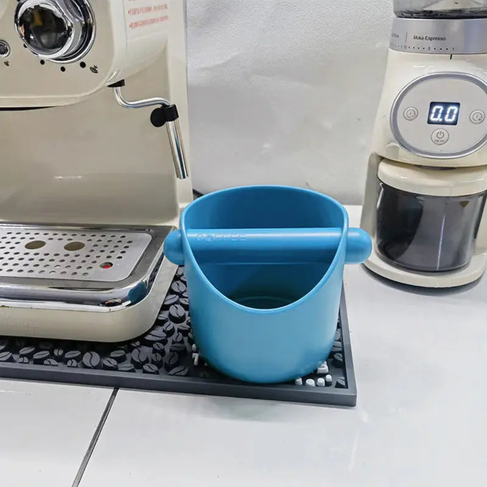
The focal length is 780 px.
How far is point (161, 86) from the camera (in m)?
0.716
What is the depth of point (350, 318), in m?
0.726
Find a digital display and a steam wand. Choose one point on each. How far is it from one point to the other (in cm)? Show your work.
Digital display: at (444, 113), depth: about 70.5 cm
Steam wand: at (159, 121), depth: about 68.8 cm
Offset in the image plane: about 25.5 cm
Depth offset = 70.5 - 68.8 = 1.7 cm
Total distance = sqrt(offset in the image plane^2 + depth offset^2) = sqrt(25.5^2 + 1.7^2) = 25.6 cm
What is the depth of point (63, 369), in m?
0.648
